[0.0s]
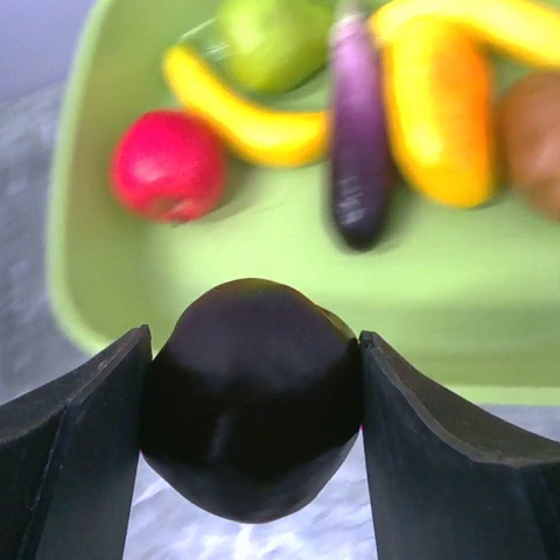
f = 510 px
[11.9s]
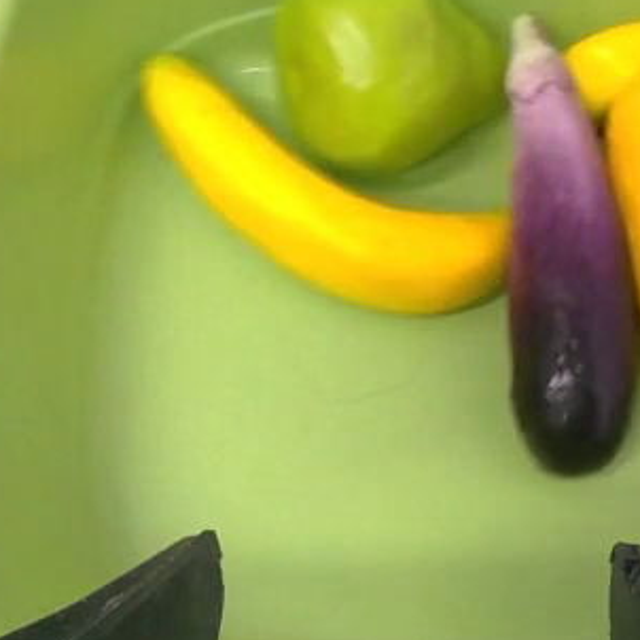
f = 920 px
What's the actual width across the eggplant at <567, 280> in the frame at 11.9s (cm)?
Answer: 3.9cm
